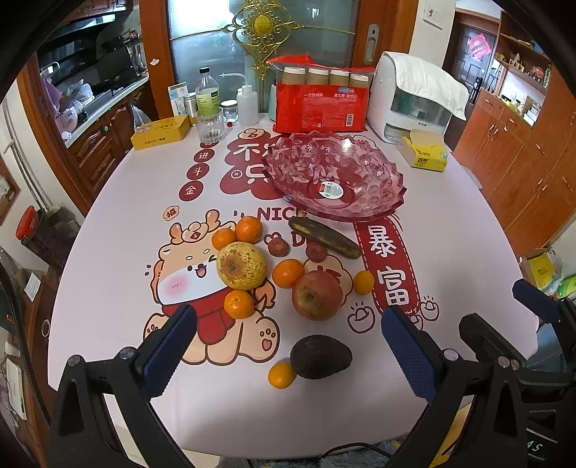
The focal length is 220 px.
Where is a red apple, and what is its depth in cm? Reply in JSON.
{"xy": [317, 295], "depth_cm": 26.3}
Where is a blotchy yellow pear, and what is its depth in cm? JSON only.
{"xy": [241, 265], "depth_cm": 28.1}
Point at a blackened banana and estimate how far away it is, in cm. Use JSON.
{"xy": [325, 238], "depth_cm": 31.7}
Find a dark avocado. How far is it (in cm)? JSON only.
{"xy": [320, 356], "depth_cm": 22.3}
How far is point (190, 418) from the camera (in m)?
0.205
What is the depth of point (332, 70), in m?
0.455
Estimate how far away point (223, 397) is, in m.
0.229
